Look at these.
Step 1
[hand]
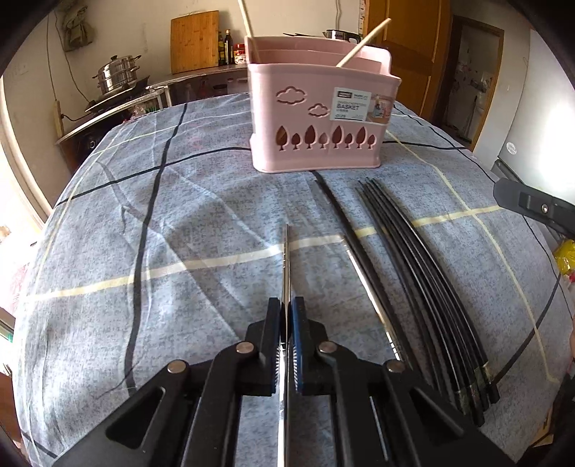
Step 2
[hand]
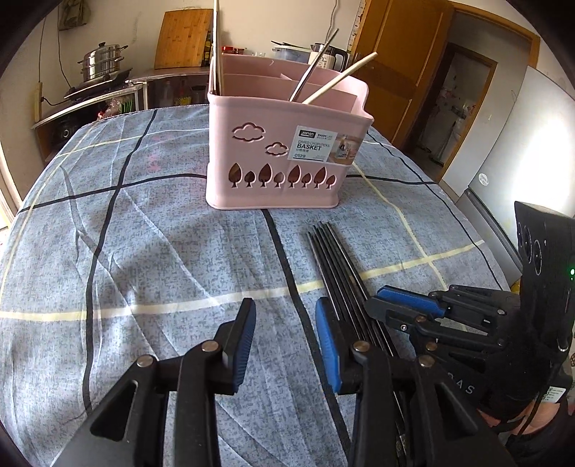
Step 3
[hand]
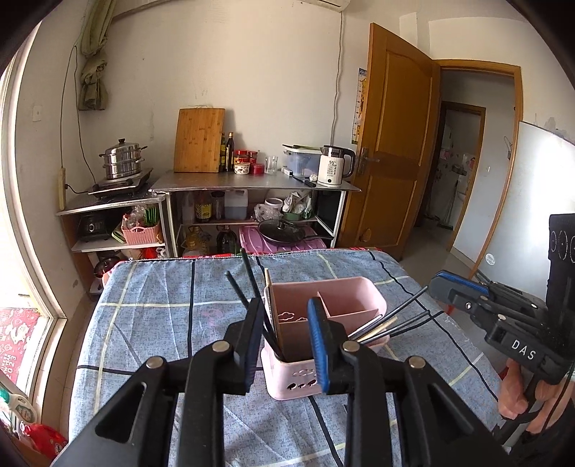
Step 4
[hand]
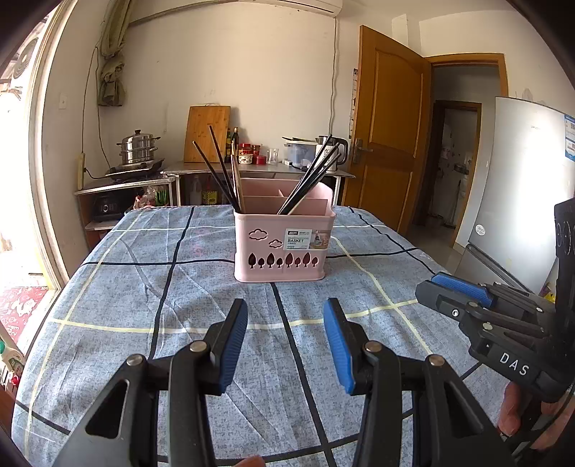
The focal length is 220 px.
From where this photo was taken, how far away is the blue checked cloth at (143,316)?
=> approx. 236 millimetres
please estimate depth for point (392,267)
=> approx. 402 millimetres
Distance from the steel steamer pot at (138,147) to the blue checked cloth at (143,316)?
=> approx. 1300 millimetres
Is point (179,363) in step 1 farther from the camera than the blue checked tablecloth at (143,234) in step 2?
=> no
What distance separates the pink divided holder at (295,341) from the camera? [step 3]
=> approx. 251 millimetres
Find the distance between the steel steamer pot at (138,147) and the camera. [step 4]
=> approx. 1054 millimetres
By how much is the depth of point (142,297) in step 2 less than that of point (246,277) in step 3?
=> 349 millimetres
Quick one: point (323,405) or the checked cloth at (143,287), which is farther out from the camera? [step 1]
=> the checked cloth at (143,287)
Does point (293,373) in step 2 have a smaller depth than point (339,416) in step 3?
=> yes
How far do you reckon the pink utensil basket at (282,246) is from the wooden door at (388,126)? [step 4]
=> approx. 1580 millimetres
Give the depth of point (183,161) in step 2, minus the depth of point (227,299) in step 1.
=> 114 millimetres
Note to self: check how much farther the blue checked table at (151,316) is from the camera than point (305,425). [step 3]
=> approx. 125 millimetres
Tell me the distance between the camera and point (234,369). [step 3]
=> approx. 71 millimetres
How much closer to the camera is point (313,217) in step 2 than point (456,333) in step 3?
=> 133 millimetres
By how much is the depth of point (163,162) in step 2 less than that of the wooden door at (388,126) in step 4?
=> 1114 millimetres
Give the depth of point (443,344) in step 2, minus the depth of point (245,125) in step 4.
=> -1369 millimetres
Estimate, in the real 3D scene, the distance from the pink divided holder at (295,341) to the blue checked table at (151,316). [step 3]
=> approx. 281 millimetres
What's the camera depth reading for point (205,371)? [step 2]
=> approx. 63 millimetres
